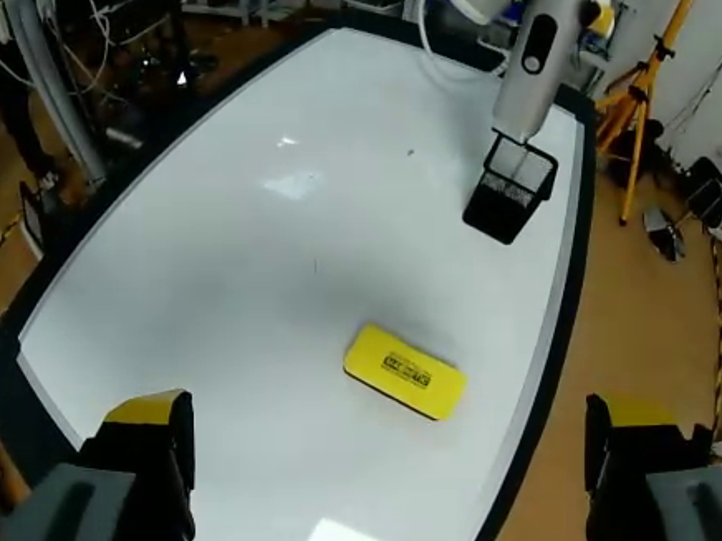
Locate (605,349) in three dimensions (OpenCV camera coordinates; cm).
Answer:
(98.5, 34.5, 114.7)

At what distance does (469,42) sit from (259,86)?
0.504m

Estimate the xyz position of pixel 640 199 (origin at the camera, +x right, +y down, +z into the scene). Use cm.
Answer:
(165.0, -40.0, 155.5)

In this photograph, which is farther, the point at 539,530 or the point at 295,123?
the point at 539,530

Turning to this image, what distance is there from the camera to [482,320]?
0.357 m

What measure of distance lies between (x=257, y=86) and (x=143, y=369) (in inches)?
19.05

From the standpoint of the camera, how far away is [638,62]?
1.238 metres

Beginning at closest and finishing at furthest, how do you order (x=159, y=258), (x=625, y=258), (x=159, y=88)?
(x=159, y=258), (x=625, y=258), (x=159, y=88)

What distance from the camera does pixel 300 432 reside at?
0.979 ft

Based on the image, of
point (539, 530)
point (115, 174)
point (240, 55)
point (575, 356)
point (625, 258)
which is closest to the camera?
point (115, 174)

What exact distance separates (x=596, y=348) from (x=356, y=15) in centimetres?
143.6

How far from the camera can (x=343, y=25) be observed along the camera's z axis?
26.20 inches

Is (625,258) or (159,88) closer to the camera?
(625,258)

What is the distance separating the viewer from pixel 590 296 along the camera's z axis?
1261 millimetres

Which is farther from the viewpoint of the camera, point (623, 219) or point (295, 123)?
point (623, 219)

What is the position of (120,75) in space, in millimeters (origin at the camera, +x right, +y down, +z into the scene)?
(-1926, -1454, 1915)

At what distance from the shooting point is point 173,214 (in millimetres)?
404

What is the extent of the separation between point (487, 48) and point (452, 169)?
1.505 ft

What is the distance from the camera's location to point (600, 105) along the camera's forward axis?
4.457ft

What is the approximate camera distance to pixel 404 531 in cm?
25.5

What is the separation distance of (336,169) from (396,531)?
42.6cm

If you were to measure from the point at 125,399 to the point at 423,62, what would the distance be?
0.732 metres

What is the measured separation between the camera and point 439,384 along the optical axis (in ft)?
0.983
